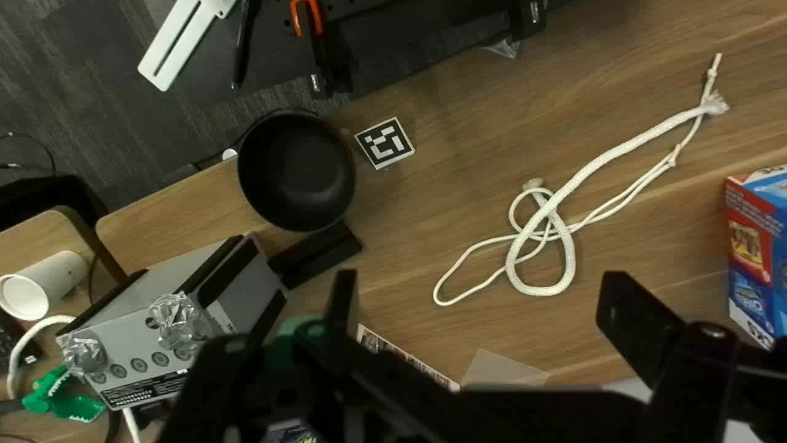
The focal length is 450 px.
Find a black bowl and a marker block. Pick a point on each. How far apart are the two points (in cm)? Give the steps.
Black bowl: pixel (299, 172), depth ≈ 70.0 cm
Marker block: pixel (385, 143), depth ≈ 65.1 cm
Offset in the image plane ≈ 14.1 cm
Depth offset = 70.0 − 65.1 = 4.9 cm
Total distance = √(offset in the image plane² + depth offset²) = √(14.1² + 4.9²) = 14.9 cm
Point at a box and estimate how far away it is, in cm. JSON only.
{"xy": [753, 246], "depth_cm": 60.0}
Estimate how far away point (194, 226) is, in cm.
76.8
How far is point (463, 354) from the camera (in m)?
0.809
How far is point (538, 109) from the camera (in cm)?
62.1
